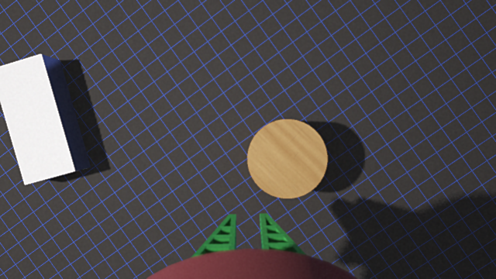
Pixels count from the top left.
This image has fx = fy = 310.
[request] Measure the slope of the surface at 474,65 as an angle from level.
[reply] 0°
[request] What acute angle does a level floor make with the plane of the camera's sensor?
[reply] 4°
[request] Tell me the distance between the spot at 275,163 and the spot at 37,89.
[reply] 143 millimeters
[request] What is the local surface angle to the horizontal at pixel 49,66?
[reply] 90°
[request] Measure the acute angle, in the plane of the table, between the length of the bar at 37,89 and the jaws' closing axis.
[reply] 76°
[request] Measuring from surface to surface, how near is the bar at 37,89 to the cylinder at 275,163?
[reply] 101 millimeters
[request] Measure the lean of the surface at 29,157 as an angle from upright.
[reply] 90°
